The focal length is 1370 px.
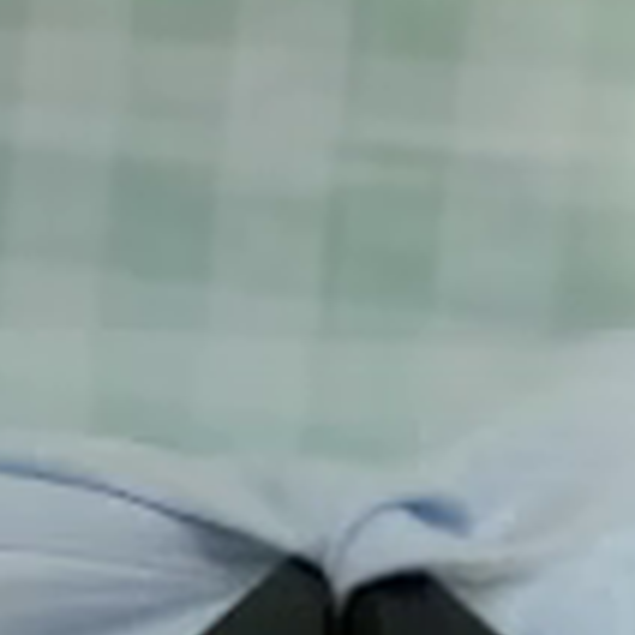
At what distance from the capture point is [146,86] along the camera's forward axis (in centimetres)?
48.4

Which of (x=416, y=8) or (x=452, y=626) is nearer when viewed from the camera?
(x=452, y=626)

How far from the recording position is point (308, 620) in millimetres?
162

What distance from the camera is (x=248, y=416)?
1.552ft

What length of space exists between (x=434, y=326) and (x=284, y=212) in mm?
65

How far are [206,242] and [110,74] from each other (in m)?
0.07

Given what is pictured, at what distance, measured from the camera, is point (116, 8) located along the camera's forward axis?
1.596 ft

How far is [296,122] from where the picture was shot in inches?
18.51

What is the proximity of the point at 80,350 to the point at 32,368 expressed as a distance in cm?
2.0

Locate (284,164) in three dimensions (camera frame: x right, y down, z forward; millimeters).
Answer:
(-11, -53, 472)

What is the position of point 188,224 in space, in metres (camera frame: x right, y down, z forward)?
(-0.045, -0.033, 0.481)

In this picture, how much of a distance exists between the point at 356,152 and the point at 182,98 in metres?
0.07

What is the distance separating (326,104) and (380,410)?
106mm

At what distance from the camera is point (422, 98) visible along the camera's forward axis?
45.9 cm

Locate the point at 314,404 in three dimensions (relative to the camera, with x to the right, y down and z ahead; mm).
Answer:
(-1, 30, 467)

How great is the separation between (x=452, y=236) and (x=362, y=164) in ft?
0.13

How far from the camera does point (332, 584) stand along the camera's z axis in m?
0.18

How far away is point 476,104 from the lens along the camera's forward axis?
1.490 ft

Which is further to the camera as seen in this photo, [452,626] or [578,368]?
[578,368]

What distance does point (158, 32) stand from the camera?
18.99 inches

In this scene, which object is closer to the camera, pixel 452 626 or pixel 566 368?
pixel 452 626
